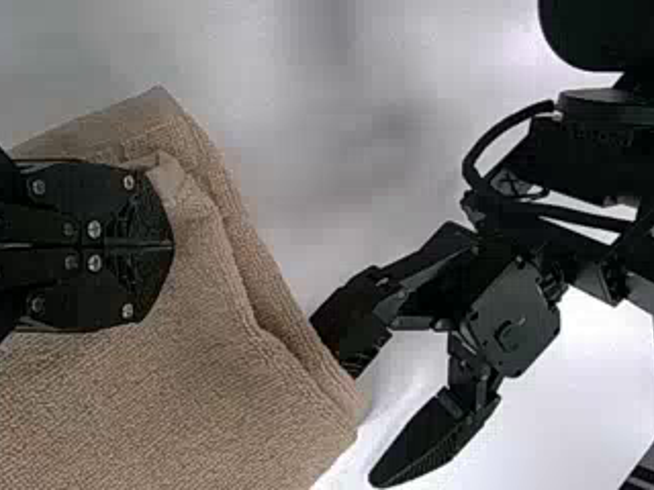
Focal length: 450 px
Question: In this photo, does the spot at 31,113 lie less than 0.1 m from the point the shot was taken from?
[A] No [B] Yes
Answer: A

Question: Depth-wise, which is further back, the spot at 289,407 or the spot at 303,45?
[A] the spot at 289,407 [B] the spot at 303,45
Answer: B

Question: how far away is the spot at 534,231 from the camera in this shot
[A] 0.23 m [B] 0.09 m [C] 0.14 m
Answer: A

Question: How far away does the spot at 616,284 sit from the point where this was shot?
[A] 0.54 m [B] 0.33 m [C] 0.21 m [D] 0.13 m
Answer: C

Question: For this image, determine the depth of the spot at 291,203.
[A] 0.54 m [B] 0.07 m [C] 0.13 m [D] 0.27 m
Answer: D

Question: From where this photo was taken, how far away is the spot at 137,50?
[A] 0.38 m [B] 0.22 m [C] 0.12 m
Answer: B

Question: I want to know how far the spot at 616,284 is from the spot at 303,45.
[A] 0.06 m [B] 0.21 m [C] 0.12 m [D] 0.03 m
Answer: B

